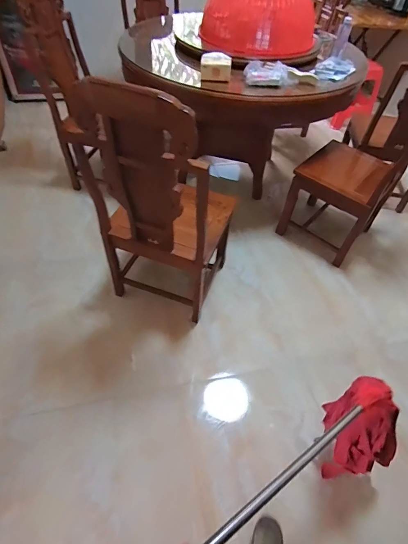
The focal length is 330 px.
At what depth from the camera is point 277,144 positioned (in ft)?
8.975

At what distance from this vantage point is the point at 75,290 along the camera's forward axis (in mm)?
1621

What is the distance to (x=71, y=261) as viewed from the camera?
167.0 centimetres

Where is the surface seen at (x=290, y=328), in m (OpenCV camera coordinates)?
(0.413, 0.271, 1.572)

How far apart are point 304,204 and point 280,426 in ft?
4.757

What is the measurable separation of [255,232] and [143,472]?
54.30 inches

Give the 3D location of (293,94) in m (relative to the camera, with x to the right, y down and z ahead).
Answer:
(0.410, -0.816, 1.515)

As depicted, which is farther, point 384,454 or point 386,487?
point 386,487

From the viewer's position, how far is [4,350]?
140.6 centimetres

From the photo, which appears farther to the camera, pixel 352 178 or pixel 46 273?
pixel 352 178

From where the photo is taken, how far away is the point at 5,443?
1.213m

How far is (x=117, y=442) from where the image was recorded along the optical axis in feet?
4.109

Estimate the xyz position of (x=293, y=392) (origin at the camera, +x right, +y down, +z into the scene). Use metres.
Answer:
(0.376, 0.507, 1.390)

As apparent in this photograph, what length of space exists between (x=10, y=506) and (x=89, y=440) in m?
0.293

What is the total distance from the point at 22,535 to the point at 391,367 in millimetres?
1521

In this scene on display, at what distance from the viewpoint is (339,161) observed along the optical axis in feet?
6.614

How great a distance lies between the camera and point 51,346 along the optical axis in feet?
4.814

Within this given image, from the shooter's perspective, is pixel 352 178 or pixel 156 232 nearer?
pixel 156 232

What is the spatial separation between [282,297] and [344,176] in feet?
3.030

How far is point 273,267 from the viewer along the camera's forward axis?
1.868 meters

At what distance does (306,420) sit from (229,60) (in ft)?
5.013

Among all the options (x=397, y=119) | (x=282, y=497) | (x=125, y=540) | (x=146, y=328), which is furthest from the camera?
(x=397, y=119)

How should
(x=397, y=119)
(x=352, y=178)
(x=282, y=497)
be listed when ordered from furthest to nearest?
1. (x=352, y=178)
2. (x=397, y=119)
3. (x=282, y=497)
